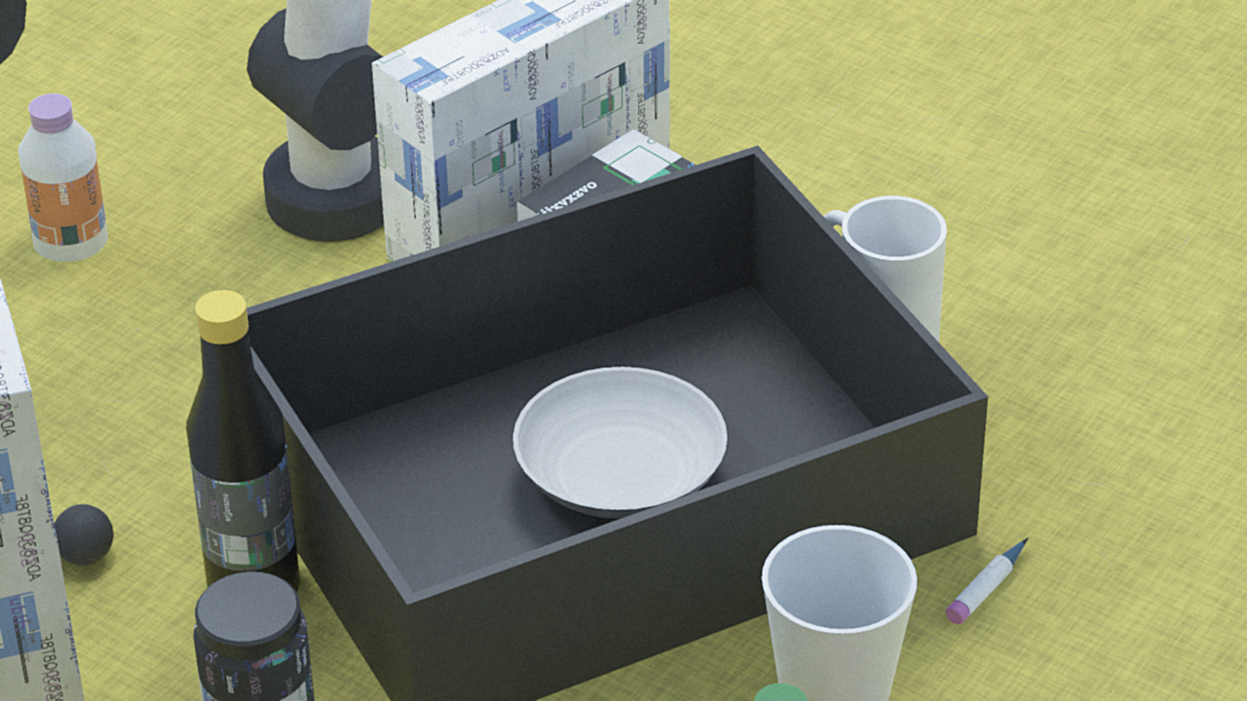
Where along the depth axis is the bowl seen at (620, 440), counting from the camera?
~2.17 meters
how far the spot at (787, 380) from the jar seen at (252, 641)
~0.51 meters
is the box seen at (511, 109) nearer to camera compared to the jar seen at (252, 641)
no
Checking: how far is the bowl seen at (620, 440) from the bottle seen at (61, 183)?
~0.45 meters
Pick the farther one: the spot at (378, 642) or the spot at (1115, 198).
the spot at (1115, 198)
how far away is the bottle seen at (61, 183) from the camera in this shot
~2.29 meters
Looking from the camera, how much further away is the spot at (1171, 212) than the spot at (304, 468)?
~0.35 meters
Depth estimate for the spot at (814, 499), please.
~2.01 meters
